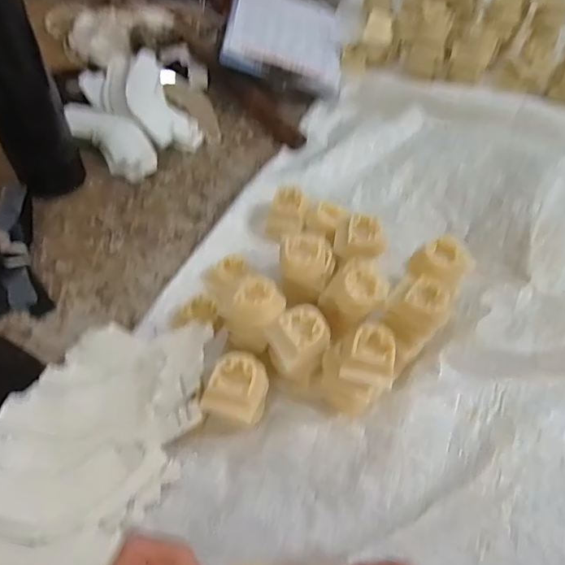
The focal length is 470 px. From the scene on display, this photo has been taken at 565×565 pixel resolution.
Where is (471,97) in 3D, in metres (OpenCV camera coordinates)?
(0.218, -0.213, 0.553)

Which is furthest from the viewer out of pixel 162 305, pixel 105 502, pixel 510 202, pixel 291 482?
pixel 510 202

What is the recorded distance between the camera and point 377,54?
64.0 centimetres

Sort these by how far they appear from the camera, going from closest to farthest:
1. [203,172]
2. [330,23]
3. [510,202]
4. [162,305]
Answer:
[162,305] → [510,202] → [203,172] → [330,23]

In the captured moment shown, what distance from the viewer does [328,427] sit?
368 mm

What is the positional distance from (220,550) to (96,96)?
500mm

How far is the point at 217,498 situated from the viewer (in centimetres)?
33.1

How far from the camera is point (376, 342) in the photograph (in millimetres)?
335

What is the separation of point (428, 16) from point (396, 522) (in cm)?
58.1

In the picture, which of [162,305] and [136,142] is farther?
[136,142]

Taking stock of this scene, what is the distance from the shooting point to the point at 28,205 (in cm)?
46.5

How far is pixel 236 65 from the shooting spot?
0.576m

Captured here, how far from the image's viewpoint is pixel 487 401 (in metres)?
0.389

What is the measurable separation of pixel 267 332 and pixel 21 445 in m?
0.191

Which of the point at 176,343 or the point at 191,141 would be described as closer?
the point at 176,343

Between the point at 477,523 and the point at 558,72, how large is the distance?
22.28 inches

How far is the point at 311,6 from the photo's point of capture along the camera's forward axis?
71.8 centimetres

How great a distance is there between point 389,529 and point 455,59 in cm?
57.2

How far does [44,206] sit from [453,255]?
1.283 feet

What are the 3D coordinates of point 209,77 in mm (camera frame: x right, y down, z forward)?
(-91, -255, 610)

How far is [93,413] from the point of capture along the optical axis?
33.7 cm

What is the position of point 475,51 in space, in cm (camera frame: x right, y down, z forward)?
(24.5, -29.2, 61.2)

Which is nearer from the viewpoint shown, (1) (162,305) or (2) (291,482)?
(2) (291,482)
